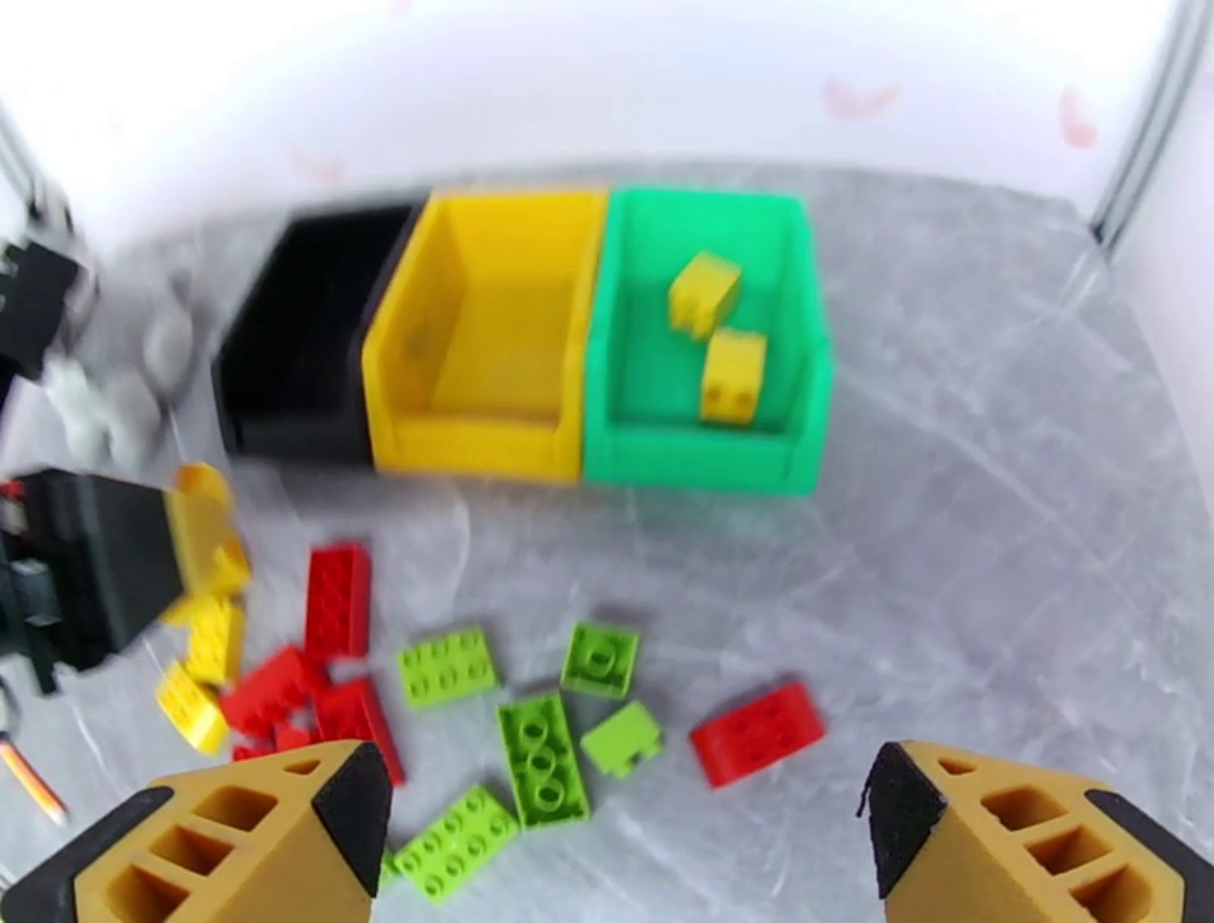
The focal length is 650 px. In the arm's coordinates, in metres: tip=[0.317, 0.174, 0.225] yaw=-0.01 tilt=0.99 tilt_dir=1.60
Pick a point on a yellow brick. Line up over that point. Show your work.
Yellow brick: at (191, 706)
Going straight down, the gripper lands at: (661, 786)
Error right in the picture ≈ -0.272 m
Error up in the picture ≈ 0.015 m
Picture right, in the arm's axes = (cos(yaw), sin(yaw)) = (cos(-0.01), sin(-0.01)) = (1.000, -0.010)
Picture up, in the arm's axes = (-sin(yaw), cos(yaw)) = (0.010, 1.000)
Move = error right · picture right + error up · picture up = -0.272 · (1.000, -0.010) + 0.015 · (0.010, 1.000) = (-0.272, 0.018) m
Target = tip + move = (0.317, 0.174) + (-0.272, 0.018) = (0.045, 0.192) m
Length of the move = √((-0.272)² + 0.018²) = 0.273 m
Lined up before moving (within 0.02 m)? 0.273 ≥ 0.02, so no
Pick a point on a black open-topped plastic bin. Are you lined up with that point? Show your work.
Black open-topped plastic bin: at (289, 363)
Going straight down, the gripper lands at: (661, 786)
Error right in the picture ≈ -0.258 m
Error up in the picture ≈ 0.262 m
Picture right, in the arm's axes = (cos(yaw), sin(yaw)) = (cos(-0.01), sin(-0.01)) = (1.000, -0.010)
Picture up, in the arm's axes = (-sin(yaw), cos(yaw)) = (0.010, 1.000)
Move = error right · picture right + error up · picture up = -0.258 · (1.000, -0.010) + 0.262 · (0.010, 1.000) = (-0.255, 0.265) m
Target = tip + move = (0.317, 0.174) + (-0.255, 0.265) = (0.062, 0.439) m
Length of the move = √((-0.255)² + 0.265²) = 0.368 m
Lined up (within 0.02 m)? 0.368 ≥ 0.02, so no
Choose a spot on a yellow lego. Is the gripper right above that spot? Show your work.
Yellow lego: at (730, 386)
Going straight down, the gripper lands at: (661, 786)
Error right in the picture ≈ 0.044 m
Error up in the picture ≈ 0.205 m
Picture right, in the arm's axes = (cos(yaw), sin(yaw)) = (cos(-0.01), sin(-0.01)) = (1.000, -0.010)
Picture up, in the arm's axes = (-sin(yaw), cos(yaw)) = (0.010, 1.000)
Move = error right · picture right + error up · picture up = 0.044 · (1.000, -0.010) + 0.205 · (0.010, 1.000) = (0.046, 0.205) m
Target = tip + move = (0.317, 0.174) + (0.046, 0.205) = (0.363, 0.379) m
Length of the move = √(0.046² + 0.205²) = 0.210 m
Lined up (within 0.02 m)? 0.210 ≥ 0.02, so no
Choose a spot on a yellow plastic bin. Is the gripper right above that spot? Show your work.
Yellow plastic bin: at (474, 351)
Going straight down, the gripper lands at: (661, 786)
Error right in the picture ≈ -0.117 m
Error up in the picture ≈ 0.266 m
Picture right, in the arm's axes = (cos(yaw), sin(yaw)) = (cos(-0.01), sin(-0.01)) = (1.000, -0.010)
Picture up, in the arm's axes = (-sin(yaw), cos(yaw)) = (0.010, 1.000)
Move = error right · picture right + error up · picture up = -0.117 · (1.000, -0.010) + 0.266 · (0.010, 1.000) = (-0.114, 0.267) m
Target = tip + move = (0.317, 0.174) + (-0.114, 0.267) = (0.203, 0.441) m
Length of the move = √((-0.114)² + 0.267²) = 0.290 m
Lined up (within 0.02 m)? 0.290 ≥ 0.02, so no
